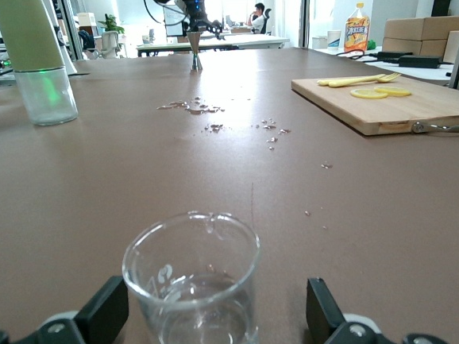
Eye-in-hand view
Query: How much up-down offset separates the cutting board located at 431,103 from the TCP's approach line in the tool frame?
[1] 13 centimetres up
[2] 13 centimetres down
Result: 1
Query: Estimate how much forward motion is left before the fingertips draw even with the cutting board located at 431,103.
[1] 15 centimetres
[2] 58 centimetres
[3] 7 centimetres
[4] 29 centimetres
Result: 4
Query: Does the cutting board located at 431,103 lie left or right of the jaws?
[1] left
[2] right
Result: 2
